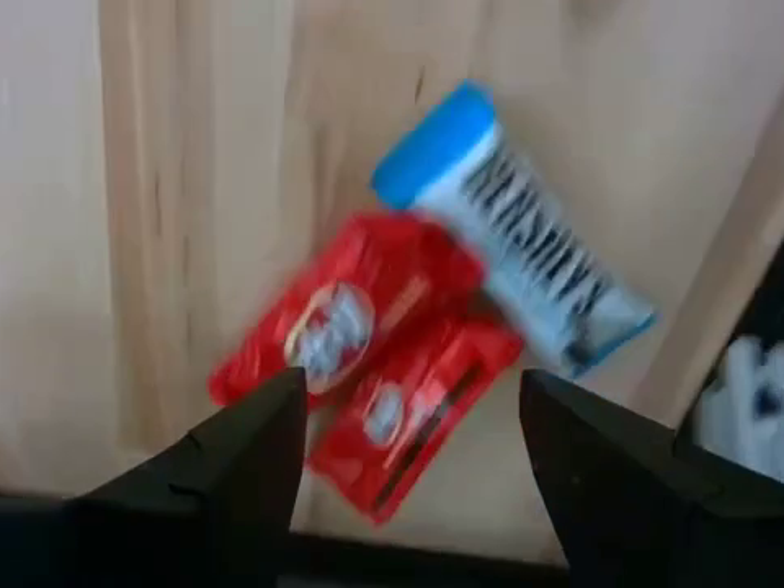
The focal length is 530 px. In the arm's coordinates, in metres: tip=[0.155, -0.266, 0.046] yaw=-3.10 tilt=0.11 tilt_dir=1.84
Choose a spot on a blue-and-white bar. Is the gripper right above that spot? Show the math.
Blue-and-white bar: pixel (526, 245)
Going straight down, the gripper lands at: (403, 320)
Gap right in the picture ~ 0.032 m
Gap up in the picture ~ 0.018 m
Picture right, in the arm's axes = (cos(yaw), sin(yaw)) = (cos(-3.10), sin(-3.10)) = (-0.999, -0.042)
Picture up, in the arm's axes = (-sin(yaw), cos(yaw)) = (0.042, -0.999)
Move = gap right * picture right + gap up * picture up = 0.032 * (-0.999, -0.042) + 0.018 * (0.042, -0.999) = (-0.031, -0.019) m
Target = tip + move = (0.155, -0.266) + (-0.031, -0.019) = (0.124, -0.285) m
Length of the move = sqrt((-0.031)**2 + (-0.019)**2) = 0.036 m
Lined up (within 0.02 m)? 0.036 >= 0.02, so no
